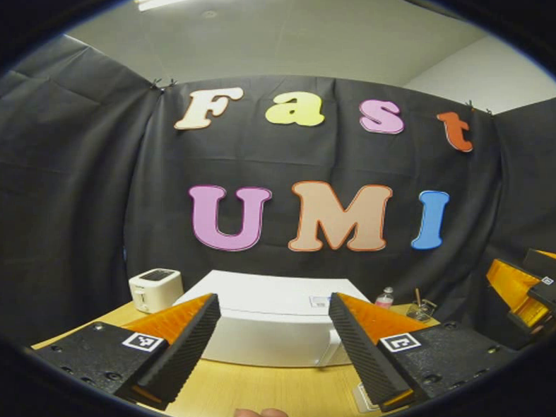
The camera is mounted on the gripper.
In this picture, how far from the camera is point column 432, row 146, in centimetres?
61.5 cm.
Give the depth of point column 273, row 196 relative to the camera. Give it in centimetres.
65.3 cm.
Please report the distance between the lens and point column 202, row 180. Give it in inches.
26.4 in.
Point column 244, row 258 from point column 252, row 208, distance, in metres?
0.170 m.
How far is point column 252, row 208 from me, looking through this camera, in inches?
25.9 in.
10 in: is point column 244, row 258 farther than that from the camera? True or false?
True.
